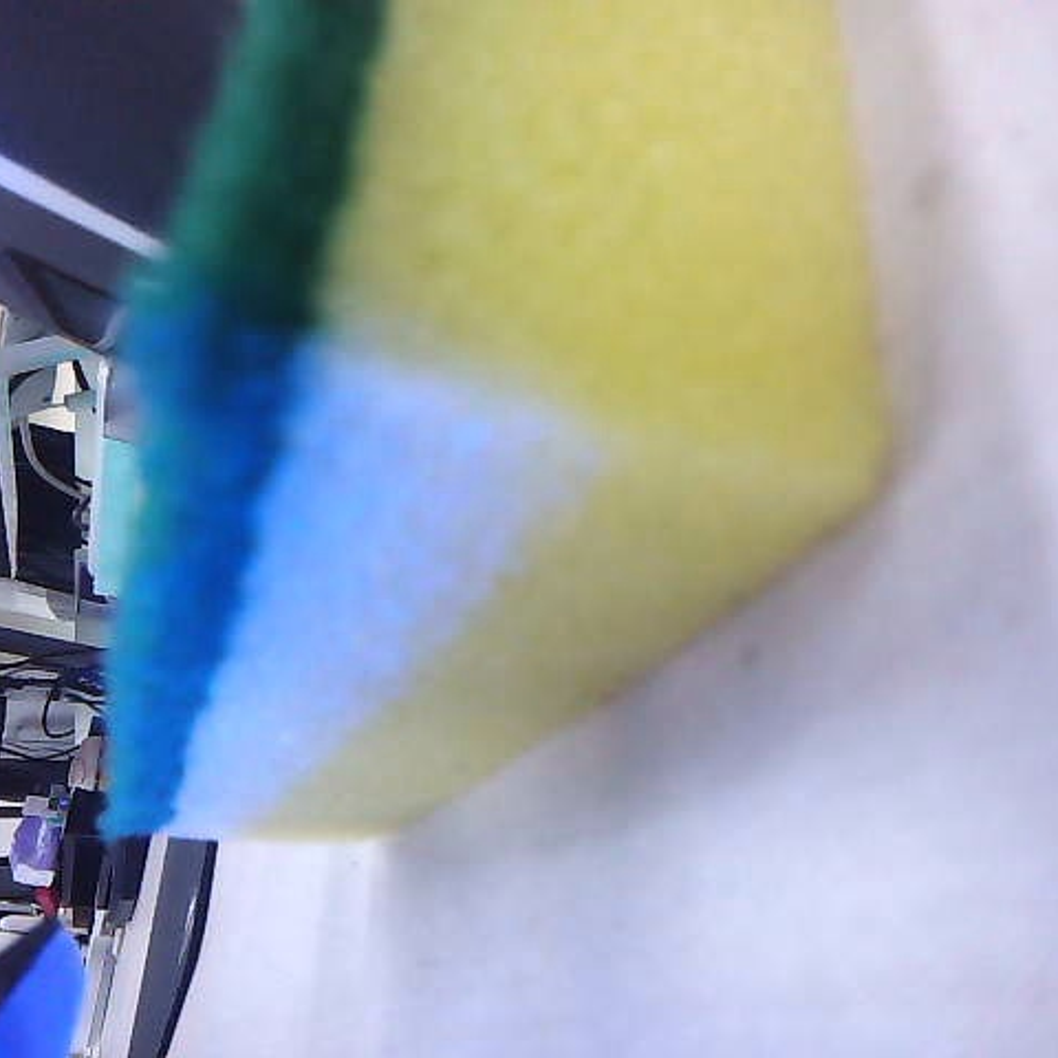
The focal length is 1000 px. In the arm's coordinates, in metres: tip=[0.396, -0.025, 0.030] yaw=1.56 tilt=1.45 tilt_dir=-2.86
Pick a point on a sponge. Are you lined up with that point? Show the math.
Sponge: at (563, 375)
Going straight down, the gripper lands at: (458, 915)
Offset right in the picture ≈ 0.072 m
Offset up in the picture ≈ -0.007 m (measured parallel to the ground, though from here the point appears above the landing spot)
Picture right, in the arm's axes = (cos(yaw), sin(yaw)) = (cos(1.56), sin(1.56)) = (0.011, 1.000)
Picture up, in the arm's axes = (-sin(yaw), cos(yaw)) = (-1.000, 0.011)
Move = offset right · picture right + offset up · picture up = 0.072 · (0.011, 1.000) + (-0.007) · (-1.000, 0.011) = (0.008, 0.072) m
Target = tip + move = (0.396, -0.025) + (0.008, 0.072) = (0.404, 0.047) m
Length of the move = √(0.008² + 0.072²) = 0.072 m
Lined up (within 0.02 m)? 0.072 ≥ 0.02, so no
